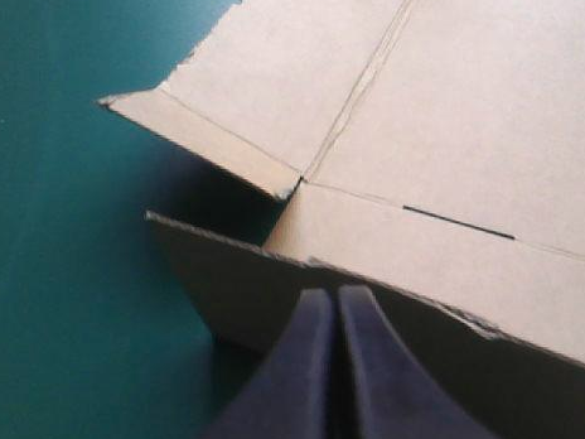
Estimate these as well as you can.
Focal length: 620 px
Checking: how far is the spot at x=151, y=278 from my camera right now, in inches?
Roughly 12.7 inches from the viewpoint.
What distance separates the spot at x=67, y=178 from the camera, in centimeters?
37.3 centimeters.
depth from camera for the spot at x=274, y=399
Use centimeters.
Close to 8.1 centimeters.
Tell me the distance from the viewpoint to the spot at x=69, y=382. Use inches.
About 11.4 inches from the camera.
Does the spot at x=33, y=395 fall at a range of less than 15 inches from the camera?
Yes
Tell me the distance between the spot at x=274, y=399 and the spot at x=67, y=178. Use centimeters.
It's about 32.2 centimeters.
